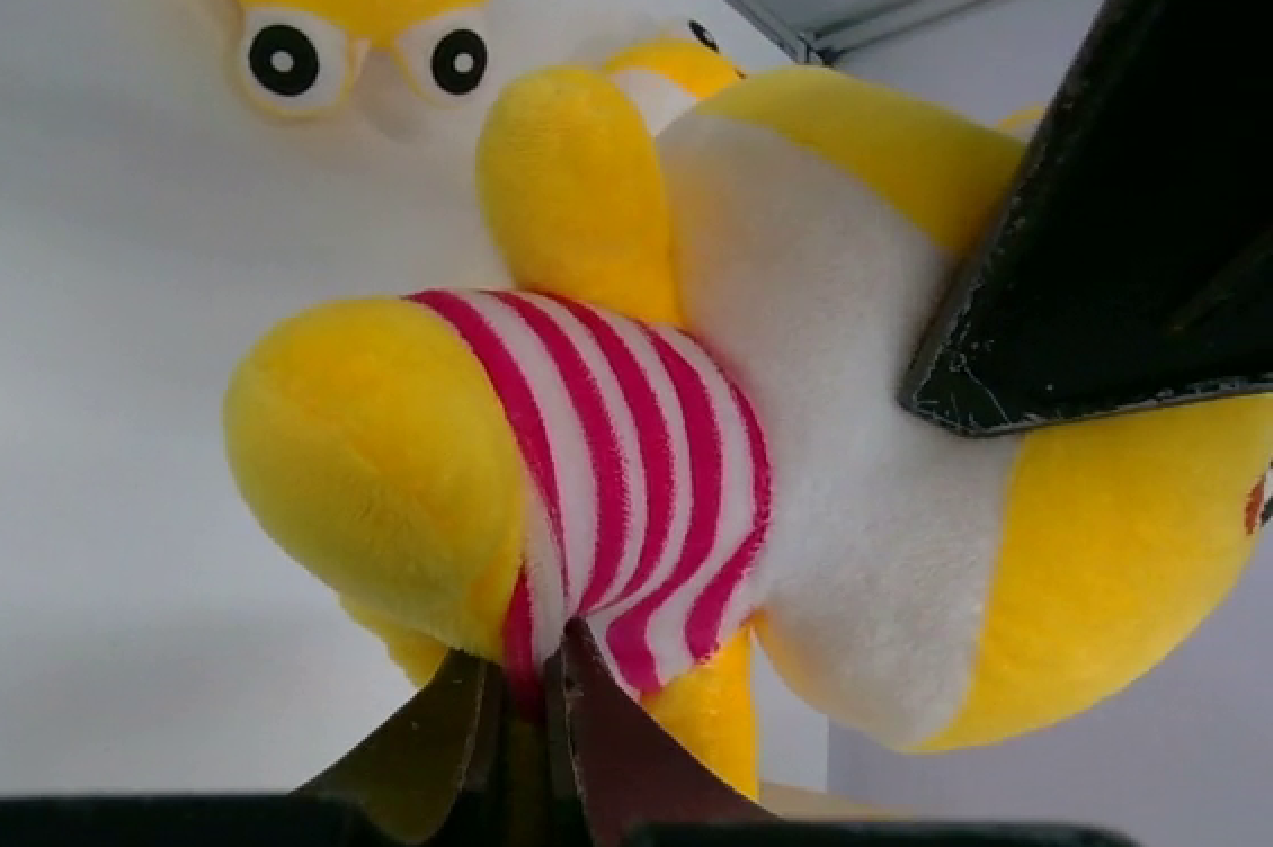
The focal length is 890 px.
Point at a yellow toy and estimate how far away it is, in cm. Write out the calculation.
Position in the image: (314, 12)
Edge pixels: (242, 37), (485, 37)
Span in pixels = 485 - 242 = 243 px
True span ≈ 8.8 cm
Distance = focal length · true span / span in pixels = 890 · 8.8 / 243 = 32.2 cm
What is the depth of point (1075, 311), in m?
0.101
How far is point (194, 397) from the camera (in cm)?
31.4
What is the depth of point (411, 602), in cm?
11.3
